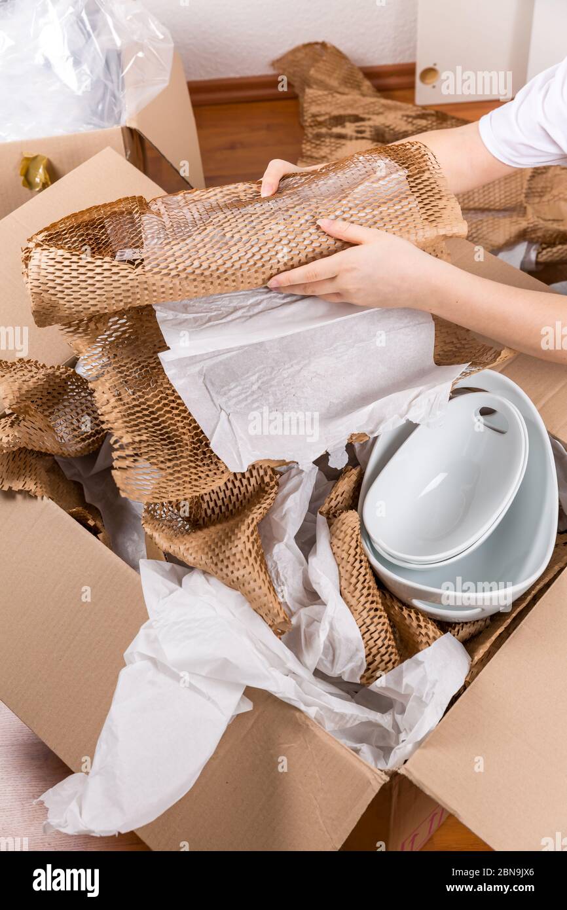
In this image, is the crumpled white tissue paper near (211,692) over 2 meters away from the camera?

nope

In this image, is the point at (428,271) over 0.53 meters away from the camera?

yep

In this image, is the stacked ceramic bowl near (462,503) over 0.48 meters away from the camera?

yep

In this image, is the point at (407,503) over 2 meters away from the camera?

nope

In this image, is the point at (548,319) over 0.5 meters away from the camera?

yep

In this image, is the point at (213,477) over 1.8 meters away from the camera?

nope

